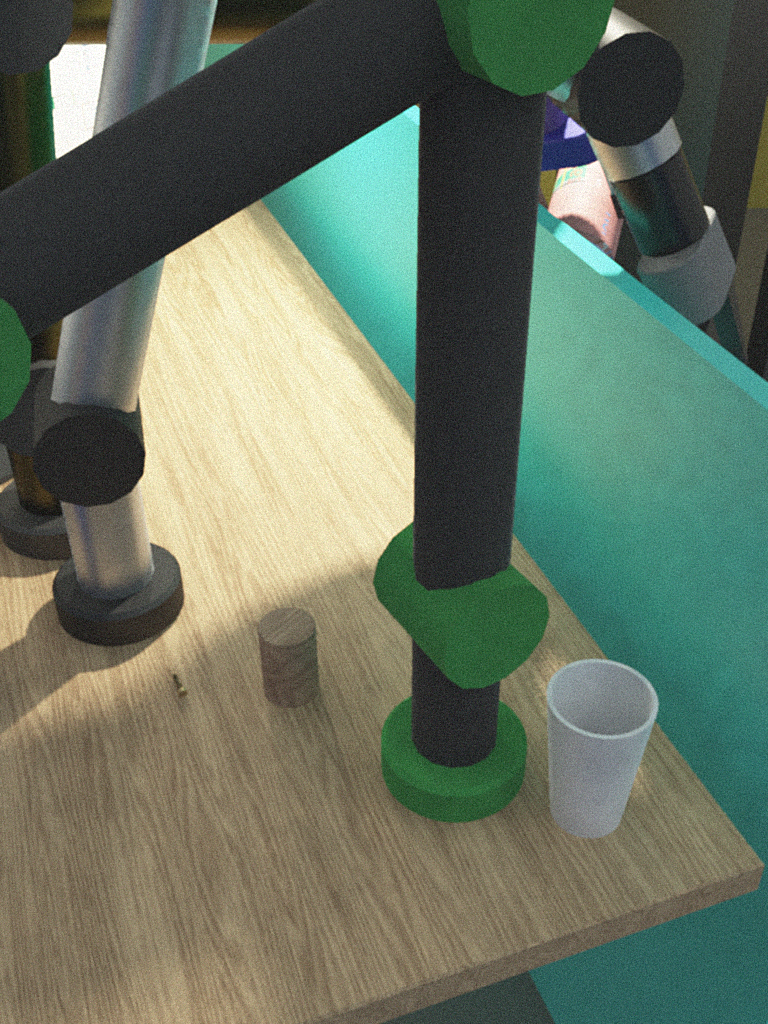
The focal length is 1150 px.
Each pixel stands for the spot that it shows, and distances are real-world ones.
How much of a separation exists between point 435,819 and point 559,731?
121 millimetres

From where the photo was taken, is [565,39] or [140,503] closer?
[565,39]

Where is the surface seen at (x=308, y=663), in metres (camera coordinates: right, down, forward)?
(-0.056, 0.113, 0.857)

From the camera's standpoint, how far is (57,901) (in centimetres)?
74.1

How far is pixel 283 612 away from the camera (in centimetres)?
86.6

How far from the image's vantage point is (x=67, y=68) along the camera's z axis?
110.6 cm

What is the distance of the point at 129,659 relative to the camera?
92.1cm

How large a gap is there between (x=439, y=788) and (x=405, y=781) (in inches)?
0.97

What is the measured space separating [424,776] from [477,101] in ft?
1.467

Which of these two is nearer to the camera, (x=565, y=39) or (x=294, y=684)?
(x=565, y=39)

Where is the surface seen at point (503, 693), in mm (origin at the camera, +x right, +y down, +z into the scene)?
(92, 140, 887)

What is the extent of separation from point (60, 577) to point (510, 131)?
0.580m

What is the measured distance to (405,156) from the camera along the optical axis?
122.0cm

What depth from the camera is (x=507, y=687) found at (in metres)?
0.892

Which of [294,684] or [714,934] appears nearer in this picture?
[294,684]

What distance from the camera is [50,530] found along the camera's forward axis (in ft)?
3.291

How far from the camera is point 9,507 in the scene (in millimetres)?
1029
